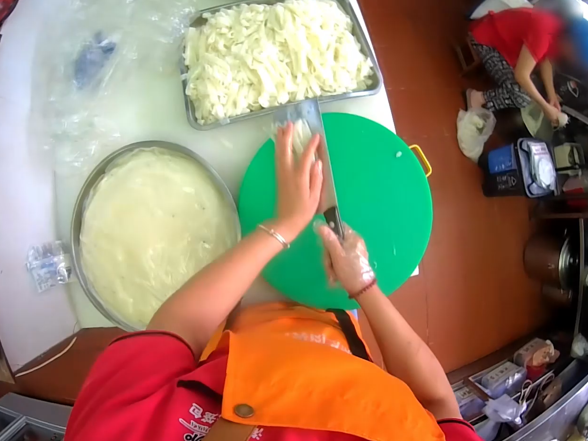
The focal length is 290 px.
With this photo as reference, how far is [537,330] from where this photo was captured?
1.205 metres

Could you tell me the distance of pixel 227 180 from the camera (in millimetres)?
577

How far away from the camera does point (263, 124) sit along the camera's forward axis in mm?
587

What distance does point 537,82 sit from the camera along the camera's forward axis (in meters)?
1.103

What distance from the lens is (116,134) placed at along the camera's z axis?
0.562 meters

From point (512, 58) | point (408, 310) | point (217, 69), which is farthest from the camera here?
point (408, 310)

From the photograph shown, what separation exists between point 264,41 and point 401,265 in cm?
56.2

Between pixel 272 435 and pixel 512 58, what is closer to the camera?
pixel 272 435

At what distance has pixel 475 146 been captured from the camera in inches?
53.35

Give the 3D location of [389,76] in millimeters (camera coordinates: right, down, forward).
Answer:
(556, -857, 1505)

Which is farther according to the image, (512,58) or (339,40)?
(512,58)

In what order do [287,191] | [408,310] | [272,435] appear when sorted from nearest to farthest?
[272,435], [287,191], [408,310]

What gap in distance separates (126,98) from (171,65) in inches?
5.20

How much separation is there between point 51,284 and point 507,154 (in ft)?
6.259

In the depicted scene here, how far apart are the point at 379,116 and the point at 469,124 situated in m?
1.068

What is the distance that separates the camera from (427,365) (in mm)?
370

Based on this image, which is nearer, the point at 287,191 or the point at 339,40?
the point at 287,191

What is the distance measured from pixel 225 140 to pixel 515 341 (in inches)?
72.02

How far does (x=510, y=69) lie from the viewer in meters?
0.999

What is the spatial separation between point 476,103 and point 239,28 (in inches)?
57.39

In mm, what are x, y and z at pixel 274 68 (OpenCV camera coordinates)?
(-44, -319, 551)

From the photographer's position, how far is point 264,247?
1.465 ft

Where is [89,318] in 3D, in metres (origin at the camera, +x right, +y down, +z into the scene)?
(-0.528, 0.242, 0.577)
